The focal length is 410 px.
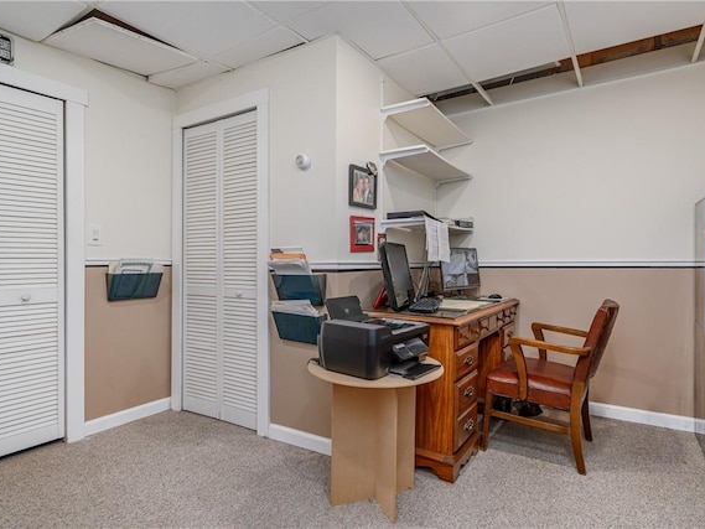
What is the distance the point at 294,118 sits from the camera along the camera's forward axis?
8.72ft

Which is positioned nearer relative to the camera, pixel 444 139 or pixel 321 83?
pixel 321 83

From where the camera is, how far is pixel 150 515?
191 cm

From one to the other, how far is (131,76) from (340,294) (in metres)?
2.21

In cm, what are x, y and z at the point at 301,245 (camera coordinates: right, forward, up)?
(-32, 262, 12)

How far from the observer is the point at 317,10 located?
2245 mm

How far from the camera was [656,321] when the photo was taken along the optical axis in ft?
9.38

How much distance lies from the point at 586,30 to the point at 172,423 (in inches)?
147

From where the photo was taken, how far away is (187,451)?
2530 millimetres

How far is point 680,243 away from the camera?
2773 mm

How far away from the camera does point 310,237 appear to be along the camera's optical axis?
259 centimetres

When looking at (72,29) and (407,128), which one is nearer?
(72,29)

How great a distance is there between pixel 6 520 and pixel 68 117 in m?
2.26

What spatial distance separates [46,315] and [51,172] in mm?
896

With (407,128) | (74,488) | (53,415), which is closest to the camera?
(74,488)

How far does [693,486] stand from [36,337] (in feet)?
12.5

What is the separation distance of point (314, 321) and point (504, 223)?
6.17 ft

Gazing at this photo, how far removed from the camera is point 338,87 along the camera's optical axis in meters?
2.50

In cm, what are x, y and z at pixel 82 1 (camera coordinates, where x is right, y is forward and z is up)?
(-141, 216, 137)

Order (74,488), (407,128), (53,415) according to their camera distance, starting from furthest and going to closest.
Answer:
(407,128)
(53,415)
(74,488)

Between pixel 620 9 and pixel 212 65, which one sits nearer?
pixel 620 9

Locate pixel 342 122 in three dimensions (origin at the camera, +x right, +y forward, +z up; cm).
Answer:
(-6, 254, 88)

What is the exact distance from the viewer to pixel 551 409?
3088 mm
